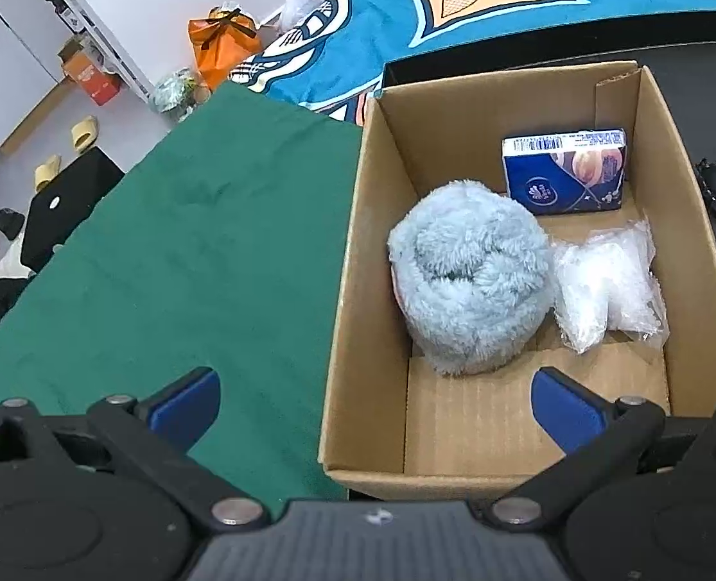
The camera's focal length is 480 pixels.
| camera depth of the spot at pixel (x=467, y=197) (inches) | 8.4 |
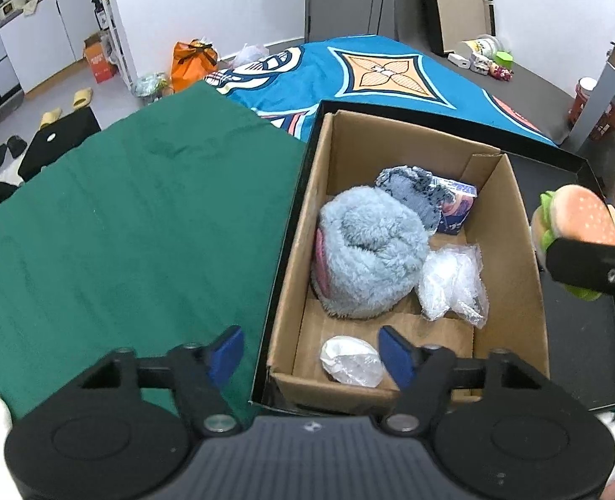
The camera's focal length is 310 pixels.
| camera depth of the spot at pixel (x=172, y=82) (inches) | 40.0 |
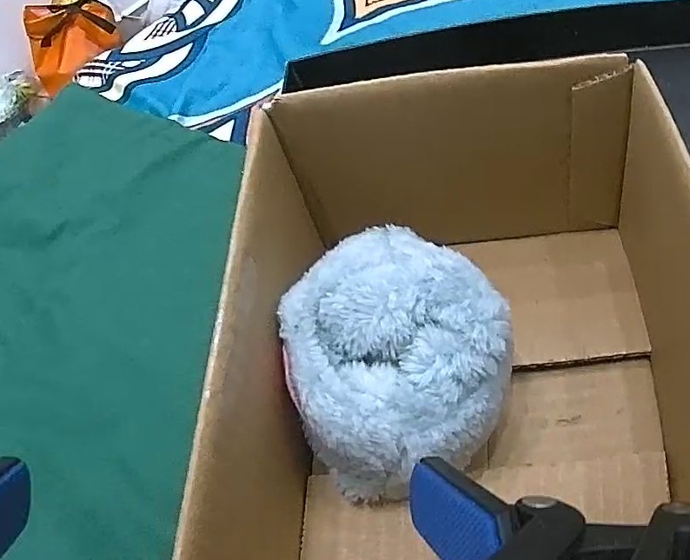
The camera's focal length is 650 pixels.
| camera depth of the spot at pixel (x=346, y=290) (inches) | 7.9 |
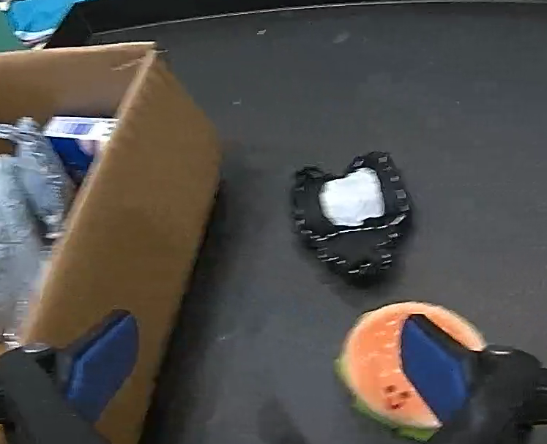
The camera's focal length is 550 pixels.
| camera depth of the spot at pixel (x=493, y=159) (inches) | 9.6 |
